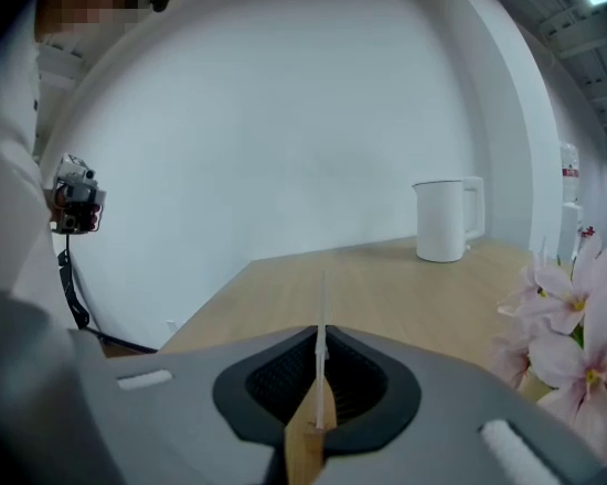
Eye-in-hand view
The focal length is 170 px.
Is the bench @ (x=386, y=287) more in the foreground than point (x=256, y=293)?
yes
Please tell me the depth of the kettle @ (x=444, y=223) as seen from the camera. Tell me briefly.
338 mm from the camera.
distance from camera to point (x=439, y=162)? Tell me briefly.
Somewhere near 560 mm.
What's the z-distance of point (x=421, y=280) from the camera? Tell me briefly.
Looks like 317 mm.
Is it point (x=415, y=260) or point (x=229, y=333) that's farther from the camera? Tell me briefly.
Point (x=415, y=260), I'd say.
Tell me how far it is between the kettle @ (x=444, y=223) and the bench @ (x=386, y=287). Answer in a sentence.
That's roughly 229 mm.
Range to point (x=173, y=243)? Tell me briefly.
Depth: 779 mm.
